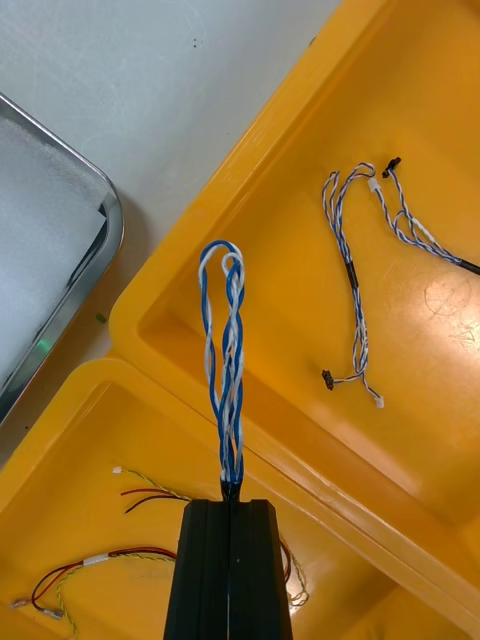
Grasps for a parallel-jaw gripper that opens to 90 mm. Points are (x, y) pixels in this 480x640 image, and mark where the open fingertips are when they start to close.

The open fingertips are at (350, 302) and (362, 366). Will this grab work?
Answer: No

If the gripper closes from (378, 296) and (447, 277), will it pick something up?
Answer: No

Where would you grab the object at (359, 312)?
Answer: [[319, 332], [397, 313]]

